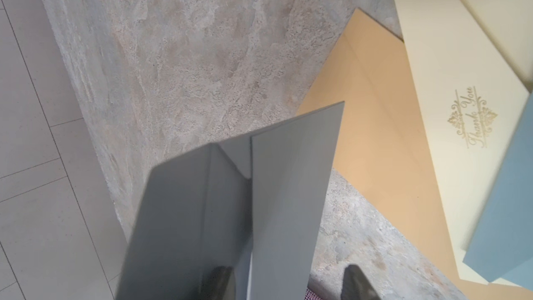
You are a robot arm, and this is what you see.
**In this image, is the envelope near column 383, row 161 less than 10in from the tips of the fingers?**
yes

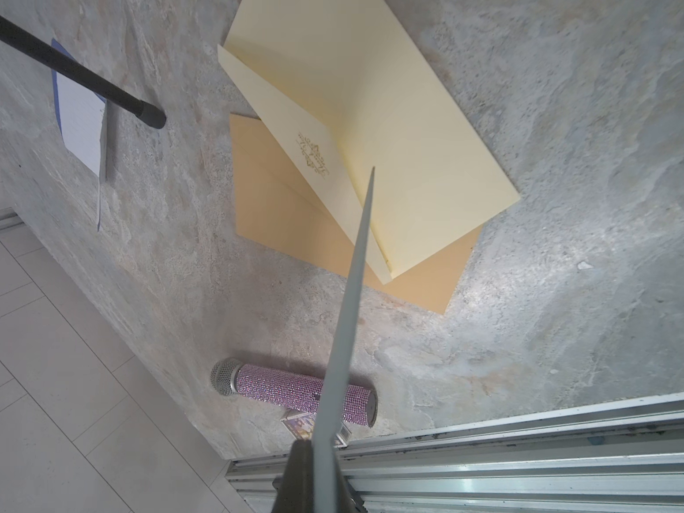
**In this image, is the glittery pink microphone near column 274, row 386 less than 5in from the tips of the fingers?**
no

